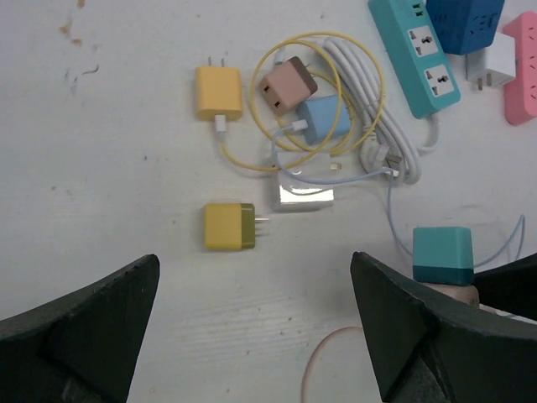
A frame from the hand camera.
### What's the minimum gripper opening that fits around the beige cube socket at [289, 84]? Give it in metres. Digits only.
0.050

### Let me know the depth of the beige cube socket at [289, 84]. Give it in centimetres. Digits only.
31.4

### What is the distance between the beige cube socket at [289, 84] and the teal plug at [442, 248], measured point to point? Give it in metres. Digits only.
0.200

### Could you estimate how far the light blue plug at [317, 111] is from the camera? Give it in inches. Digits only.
12.8

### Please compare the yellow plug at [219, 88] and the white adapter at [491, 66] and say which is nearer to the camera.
yellow plug

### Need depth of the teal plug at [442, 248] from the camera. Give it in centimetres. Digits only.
25.9

